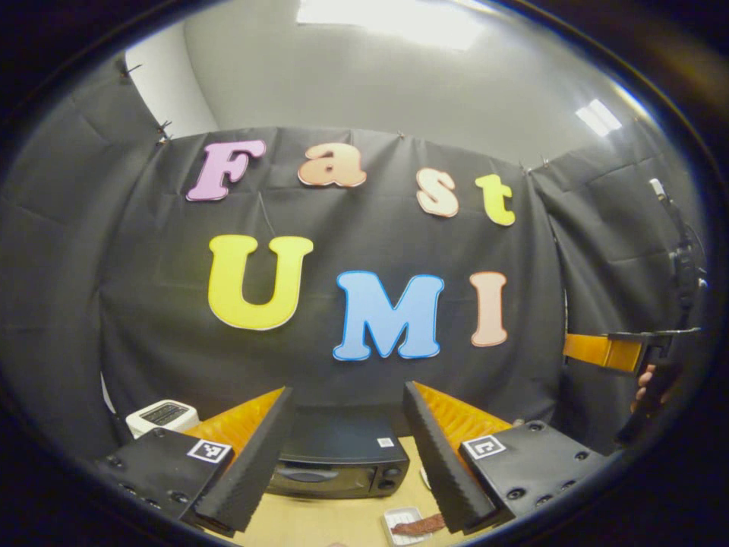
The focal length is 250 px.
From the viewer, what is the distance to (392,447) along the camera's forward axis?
373 millimetres

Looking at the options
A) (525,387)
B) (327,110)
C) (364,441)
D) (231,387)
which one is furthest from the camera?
(327,110)

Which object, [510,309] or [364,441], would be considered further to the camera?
[510,309]

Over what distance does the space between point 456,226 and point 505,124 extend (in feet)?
6.946

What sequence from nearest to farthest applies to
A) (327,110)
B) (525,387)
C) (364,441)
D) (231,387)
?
(364,441)
(231,387)
(525,387)
(327,110)

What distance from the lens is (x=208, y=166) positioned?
0.748 metres

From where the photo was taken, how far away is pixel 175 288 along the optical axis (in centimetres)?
62.3

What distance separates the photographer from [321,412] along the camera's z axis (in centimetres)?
63.8

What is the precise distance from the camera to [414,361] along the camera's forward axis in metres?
0.722

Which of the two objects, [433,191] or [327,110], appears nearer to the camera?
[433,191]

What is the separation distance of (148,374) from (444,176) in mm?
1442

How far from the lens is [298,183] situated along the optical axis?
794 millimetres

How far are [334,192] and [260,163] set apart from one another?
0.337 meters

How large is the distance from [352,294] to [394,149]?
69.4 centimetres

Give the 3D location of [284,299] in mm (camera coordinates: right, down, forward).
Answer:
(-238, 89, 691)

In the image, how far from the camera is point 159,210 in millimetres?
659

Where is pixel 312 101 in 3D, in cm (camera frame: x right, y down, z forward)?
(-44.8, -189.7, 174.7)

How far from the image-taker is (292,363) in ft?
2.164

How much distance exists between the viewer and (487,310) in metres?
0.786

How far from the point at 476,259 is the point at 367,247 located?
0.408m

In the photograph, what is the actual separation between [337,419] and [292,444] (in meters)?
0.167

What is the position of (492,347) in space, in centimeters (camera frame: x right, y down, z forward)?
(47.7, 30.3, 76.8)

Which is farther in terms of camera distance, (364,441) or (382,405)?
(382,405)
